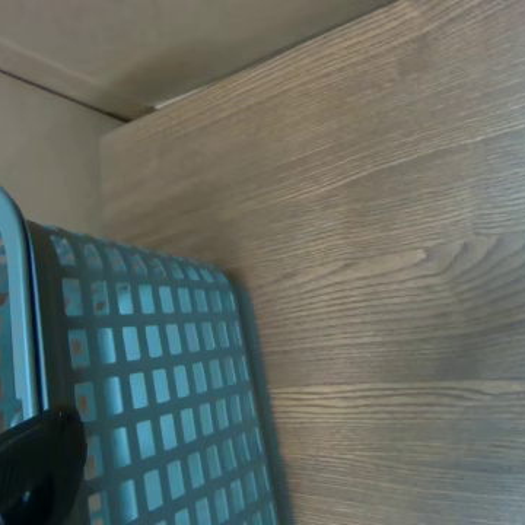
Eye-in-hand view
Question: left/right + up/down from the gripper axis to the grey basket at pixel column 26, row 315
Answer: 18.0 cm to the left, then 8.2 cm down.

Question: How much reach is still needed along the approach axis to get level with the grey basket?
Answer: Approximately 17.1 cm.

